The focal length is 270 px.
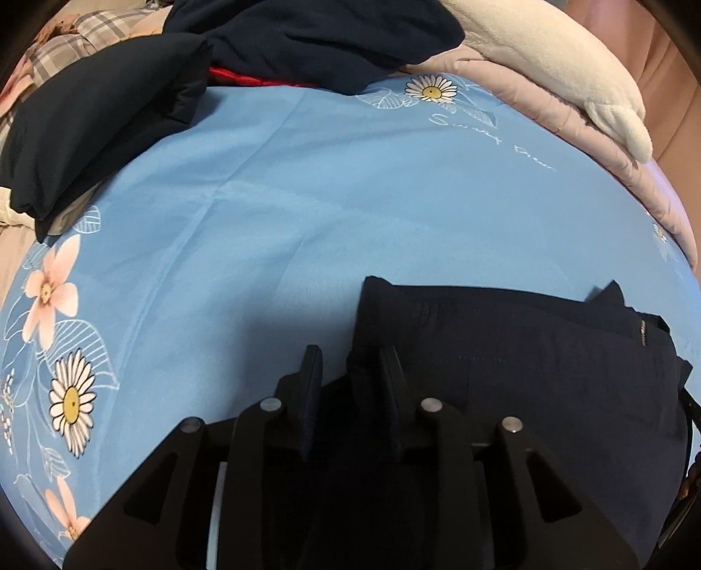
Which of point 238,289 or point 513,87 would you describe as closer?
point 238,289

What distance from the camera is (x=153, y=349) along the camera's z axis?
0.115 metres

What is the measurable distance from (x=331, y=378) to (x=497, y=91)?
1.507 feet

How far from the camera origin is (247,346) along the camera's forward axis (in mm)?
124

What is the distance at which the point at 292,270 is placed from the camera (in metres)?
0.145

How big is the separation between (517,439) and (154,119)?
1.064 feet

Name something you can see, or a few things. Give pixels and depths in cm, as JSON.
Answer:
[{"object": "trousers", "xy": [525, 372], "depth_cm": 12.0}, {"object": "bed sheet", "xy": [350, 197], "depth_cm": 17.3}]

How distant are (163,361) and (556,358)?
0.224 metres

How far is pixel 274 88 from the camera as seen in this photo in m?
0.235

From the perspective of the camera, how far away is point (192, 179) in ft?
0.555

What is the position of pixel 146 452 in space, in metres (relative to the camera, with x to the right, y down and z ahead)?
(-0.105, 0.085, 0.088)

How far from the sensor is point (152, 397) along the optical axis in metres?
0.103

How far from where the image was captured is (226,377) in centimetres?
11.5

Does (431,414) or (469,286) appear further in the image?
(469,286)

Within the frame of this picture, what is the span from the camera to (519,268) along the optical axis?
6.46 inches

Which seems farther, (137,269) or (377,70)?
(377,70)

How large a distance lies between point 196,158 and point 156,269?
4.22 inches

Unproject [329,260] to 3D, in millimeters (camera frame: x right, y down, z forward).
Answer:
(-12, -15, 150)
